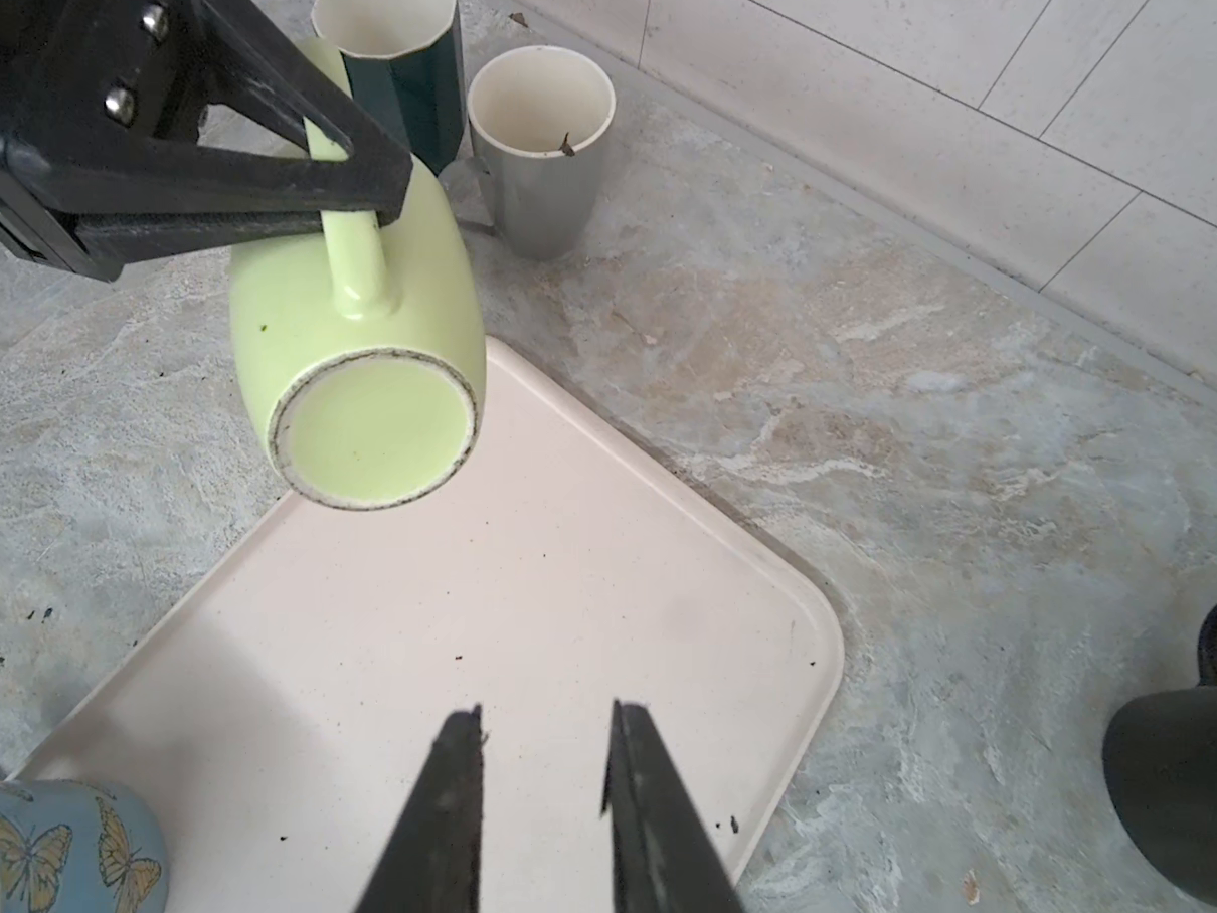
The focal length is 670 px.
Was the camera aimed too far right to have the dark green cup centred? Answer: Yes
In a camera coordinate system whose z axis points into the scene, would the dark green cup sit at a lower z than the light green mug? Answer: No
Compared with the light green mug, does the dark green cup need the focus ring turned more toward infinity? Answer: Yes
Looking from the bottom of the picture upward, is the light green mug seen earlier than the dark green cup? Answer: Yes
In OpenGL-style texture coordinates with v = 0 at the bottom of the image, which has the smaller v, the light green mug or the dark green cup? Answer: The light green mug
